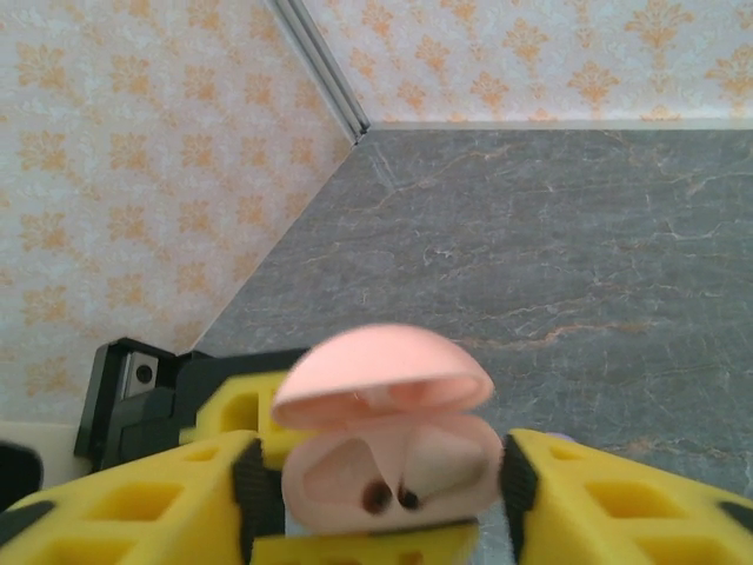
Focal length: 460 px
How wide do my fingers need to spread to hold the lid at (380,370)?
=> 2.0 centimetres
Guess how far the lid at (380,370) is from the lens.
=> 9.1 centimetres
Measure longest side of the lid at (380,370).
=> 4.0 centimetres
